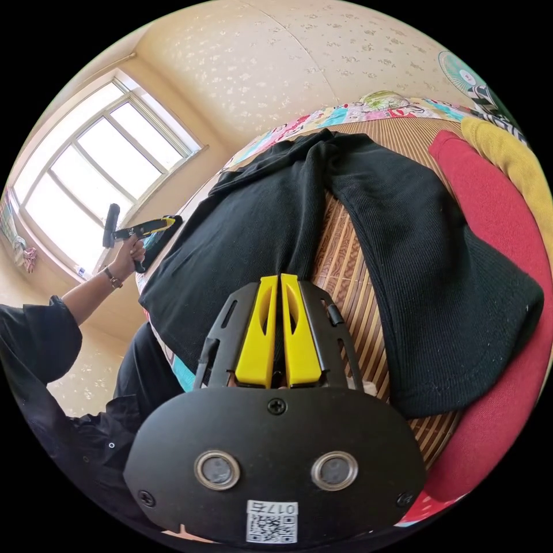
Give the depth of the point at <303, 260> relative to the camera.
A. 19 centimetres
B. 9 centimetres
C. 4 centimetres
D. 38 centimetres
Answer:
A.
Depth of the point at <257, 143> from the viewer?
A. 229 centimetres
B. 115 centimetres
Answer:
B.
Let me know how far beyond the point at <389, 218> the point at <239, 213> sits along the viewing direction.
A. 10 centimetres
B. 33 centimetres
C. 6 centimetres
D. 18 centimetres
Answer:
D.
Quick one: depth of the point at <230, 140>?
A. 85 centimetres
B. 290 centimetres
C. 46 centimetres
D. 157 centimetres
Answer:
D.
Tell me how far into the scene the point at <336, 276> sits, measured from the camera.
A. 10 centimetres
B. 17 centimetres
Answer:
B.
What distance is there between the point at <303, 260> and the point at <389, 218>?
A. 11 centimetres
B. 6 centimetres
C. 20 centimetres
Answer:
A.
What's the camera's distance to the point at <340, 299>?
A. 9 centimetres
B. 15 centimetres
Answer:
B.
What is the direct line distance between the point at <230, 140> and the point at <257, 143>?
A. 37 centimetres
B. 80 centimetres
Answer:
B.
